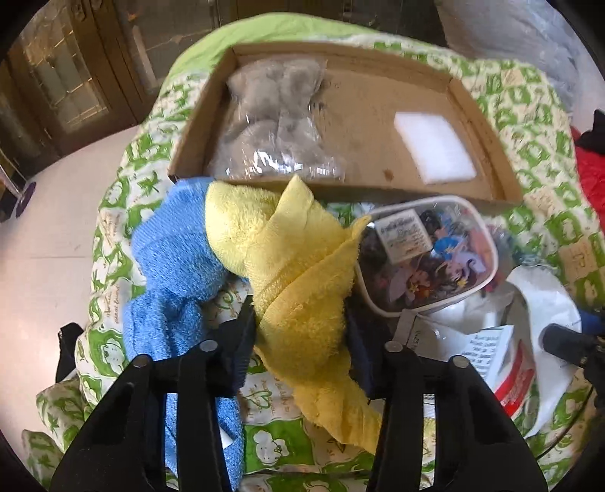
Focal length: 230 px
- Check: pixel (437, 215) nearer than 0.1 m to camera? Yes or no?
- No.
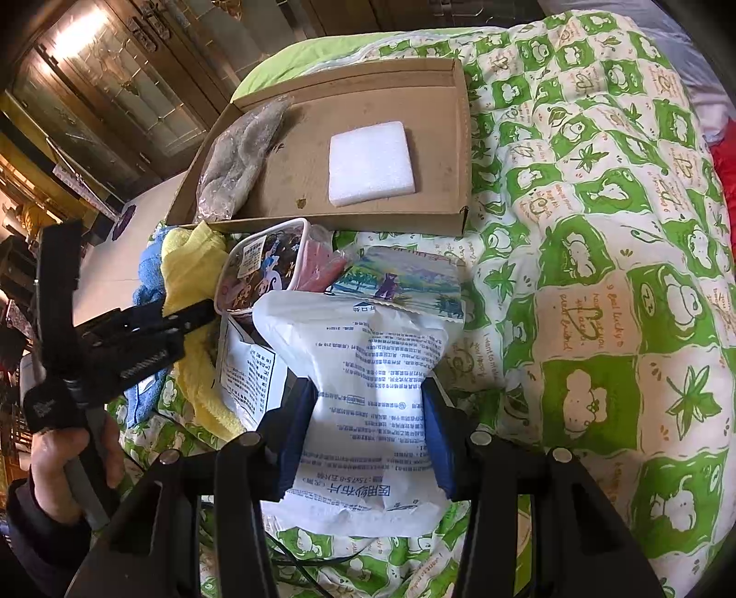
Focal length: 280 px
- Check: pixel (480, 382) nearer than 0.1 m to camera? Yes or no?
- No.
